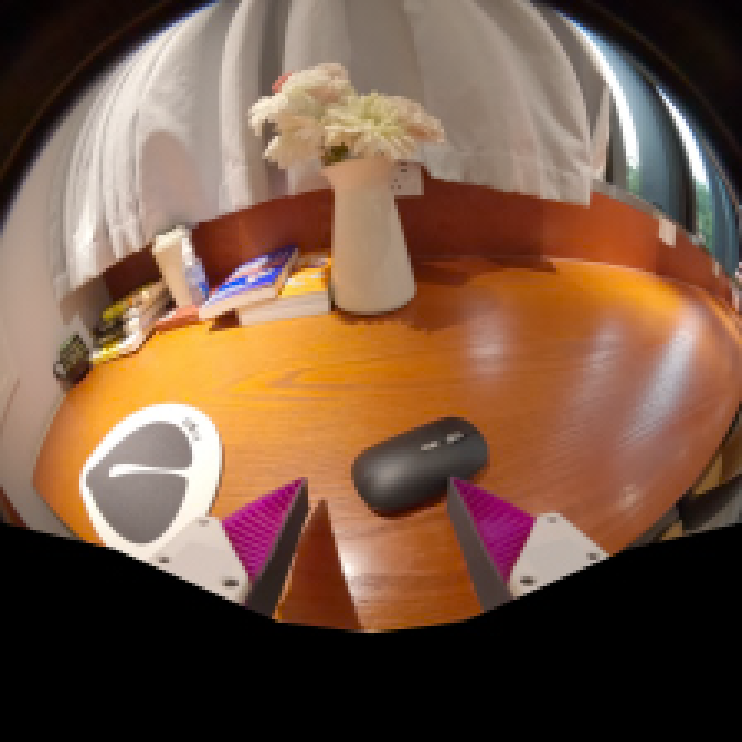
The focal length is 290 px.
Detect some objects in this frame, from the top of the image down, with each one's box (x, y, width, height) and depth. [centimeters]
white vase: [321, 156, 96, 159]; 37.7 cm
white wall socket: [391, 162, 33, 33]; 43.8 cm
small clear bottle: [182, 235, 27, 70]; 44.7 cm
blue book: [199, 245, 99, 76]; 43.3 cm
yellow book: [235, 248, 96, 77]; 41.7 cm
black computer mouse: [351, 417, 136, 96]; 18.8 cm

